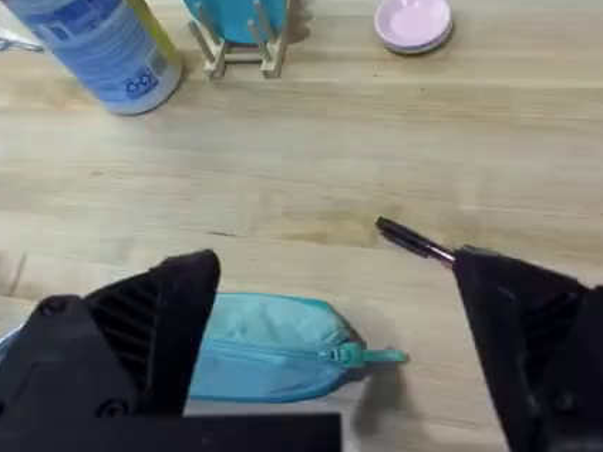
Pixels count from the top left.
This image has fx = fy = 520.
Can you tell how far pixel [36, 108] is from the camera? 25.7 in or so.
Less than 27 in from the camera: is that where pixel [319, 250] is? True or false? true
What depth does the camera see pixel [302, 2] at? The depth is 24.1 in.
